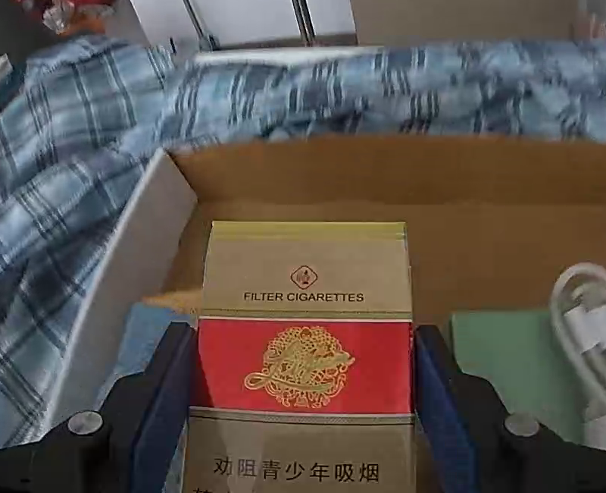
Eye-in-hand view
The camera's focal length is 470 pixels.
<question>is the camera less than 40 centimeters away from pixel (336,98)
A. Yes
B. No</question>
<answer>A.</answer>
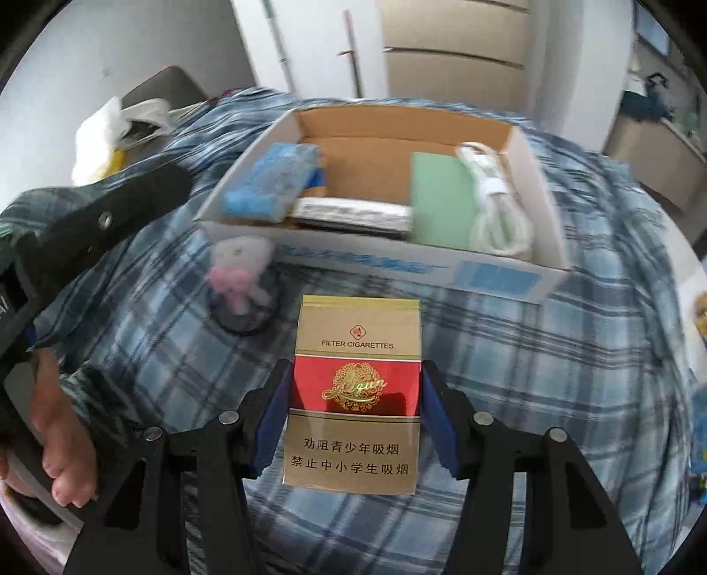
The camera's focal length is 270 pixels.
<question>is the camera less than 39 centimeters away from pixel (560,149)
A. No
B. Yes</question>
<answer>B.</answer>
